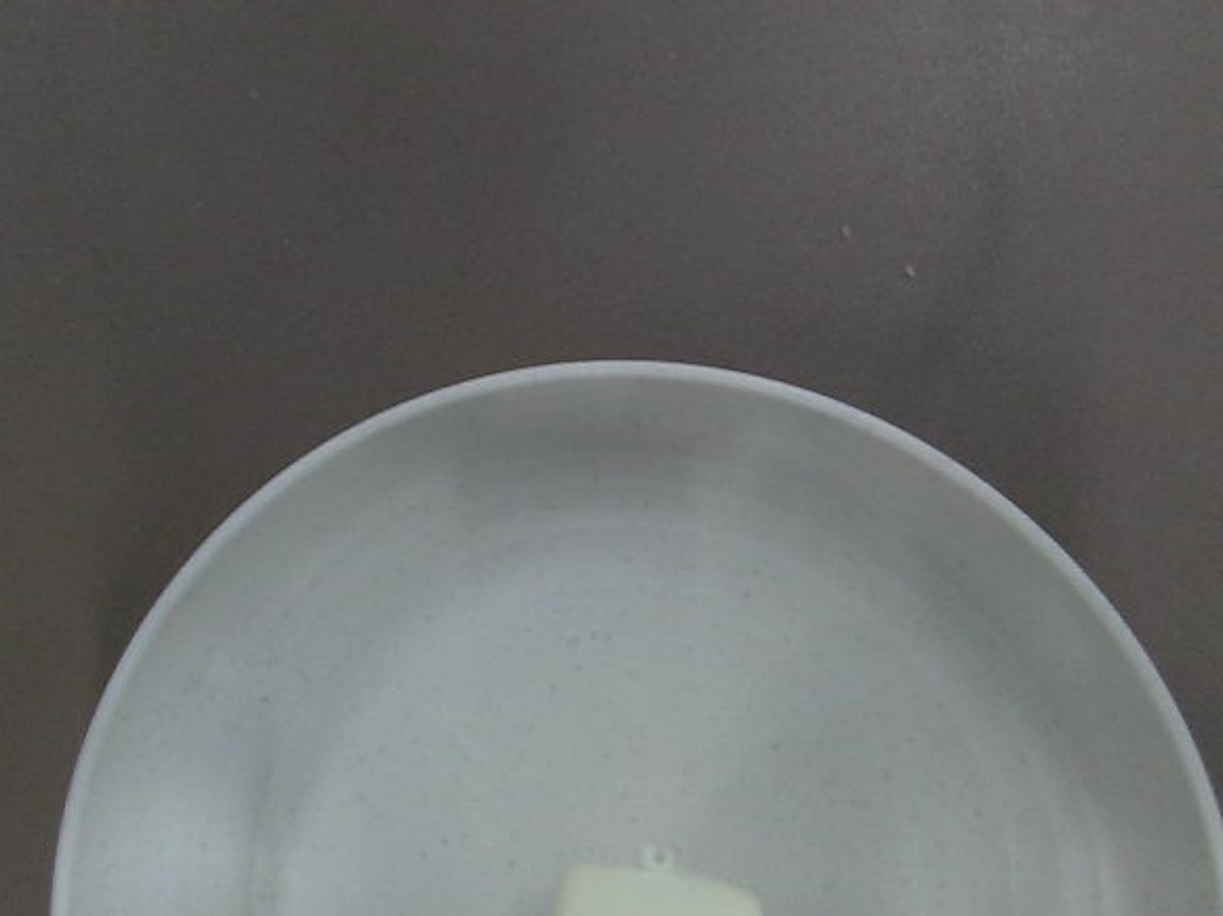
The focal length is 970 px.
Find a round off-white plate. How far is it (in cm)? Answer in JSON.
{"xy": [560, 615], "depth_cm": 18.8}
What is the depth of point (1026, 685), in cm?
17.1
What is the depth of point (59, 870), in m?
0.169
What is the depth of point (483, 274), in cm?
19.9
